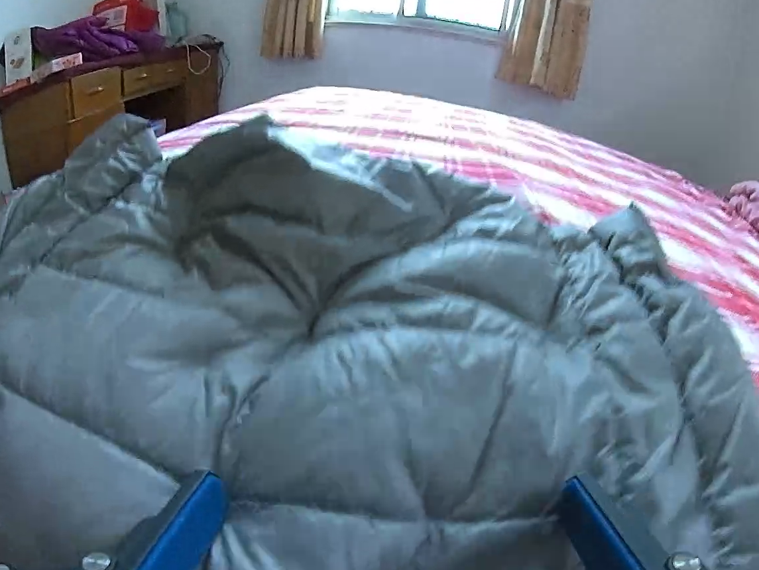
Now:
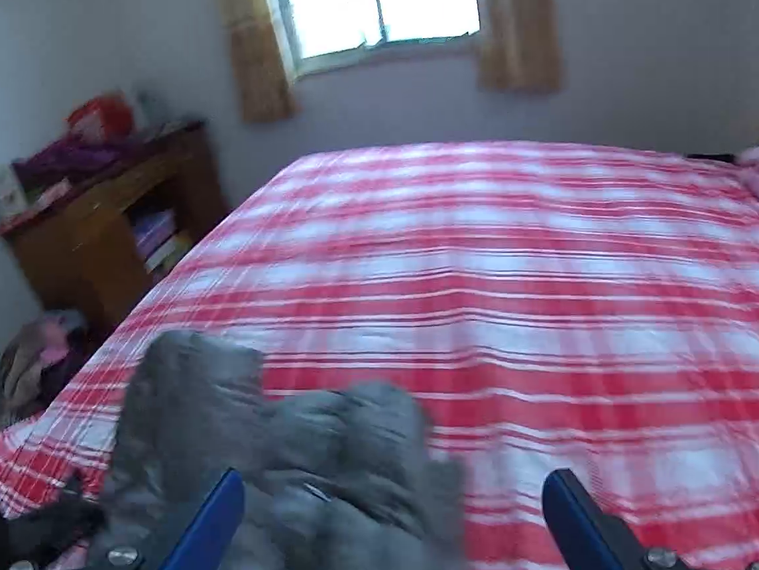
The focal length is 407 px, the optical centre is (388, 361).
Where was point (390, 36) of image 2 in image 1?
[426, 10]
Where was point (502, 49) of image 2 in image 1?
[530, 48]
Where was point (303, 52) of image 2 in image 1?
[336, 4]
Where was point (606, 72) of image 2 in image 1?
[620, 95]
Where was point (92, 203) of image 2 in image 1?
[97, 84]
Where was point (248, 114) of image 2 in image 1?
[268, 47]
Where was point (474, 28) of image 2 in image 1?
[508, 24]
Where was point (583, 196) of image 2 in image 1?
[597, 165]
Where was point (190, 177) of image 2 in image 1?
[194, 93]
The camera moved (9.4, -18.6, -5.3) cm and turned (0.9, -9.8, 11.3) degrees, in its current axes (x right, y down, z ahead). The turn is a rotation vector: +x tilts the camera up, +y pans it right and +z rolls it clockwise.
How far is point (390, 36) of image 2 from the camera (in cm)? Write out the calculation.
Match in image 1: (426, 10)
Lens distortion: too large to triangulate
Depth by eye ≈ 159.4 cm
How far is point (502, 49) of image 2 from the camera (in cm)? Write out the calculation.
Match in image 1: (530, 48)
Lens distortion: too large to triangulate
Depth by eye ≈ 142.2 cm
